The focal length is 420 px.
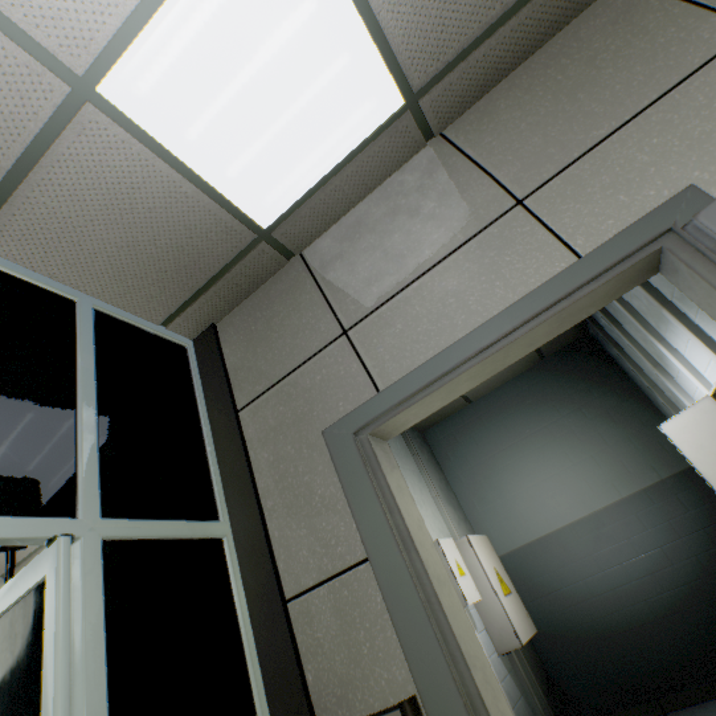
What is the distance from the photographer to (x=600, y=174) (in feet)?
5.80

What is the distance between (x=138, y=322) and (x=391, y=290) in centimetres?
149

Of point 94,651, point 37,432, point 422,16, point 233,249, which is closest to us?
point 94,651

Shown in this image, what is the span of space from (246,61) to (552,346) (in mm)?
4467

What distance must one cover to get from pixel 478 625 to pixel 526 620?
0.64 metres

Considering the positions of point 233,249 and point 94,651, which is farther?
point 233,249

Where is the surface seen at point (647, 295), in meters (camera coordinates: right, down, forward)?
(1.77, -0.38, 2.69)

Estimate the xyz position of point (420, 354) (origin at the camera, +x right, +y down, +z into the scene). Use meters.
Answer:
(0.27, -0.02, 1.91)

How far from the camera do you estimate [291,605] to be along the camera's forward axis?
72.1 inches

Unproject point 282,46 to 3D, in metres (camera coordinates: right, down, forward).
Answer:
(-0.31, -1.25, 1.69)

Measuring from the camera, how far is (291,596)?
1.84 metres

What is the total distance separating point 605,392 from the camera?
4.87 metres

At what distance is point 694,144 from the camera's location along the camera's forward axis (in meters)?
1.62

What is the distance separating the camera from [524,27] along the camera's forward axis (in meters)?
2.01

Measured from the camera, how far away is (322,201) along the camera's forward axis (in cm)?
232

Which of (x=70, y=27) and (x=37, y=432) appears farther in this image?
(x=37, y=432)

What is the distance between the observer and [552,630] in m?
4.40

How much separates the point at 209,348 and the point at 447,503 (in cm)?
340

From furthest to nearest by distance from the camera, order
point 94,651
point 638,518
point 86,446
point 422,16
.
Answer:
point 638,518
point 422,16
point 86,446
point 94,651

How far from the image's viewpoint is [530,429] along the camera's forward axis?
512cm

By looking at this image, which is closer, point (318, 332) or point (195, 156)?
point (195, 156)

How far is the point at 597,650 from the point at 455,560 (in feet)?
6.50

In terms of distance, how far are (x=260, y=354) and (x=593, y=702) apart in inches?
180
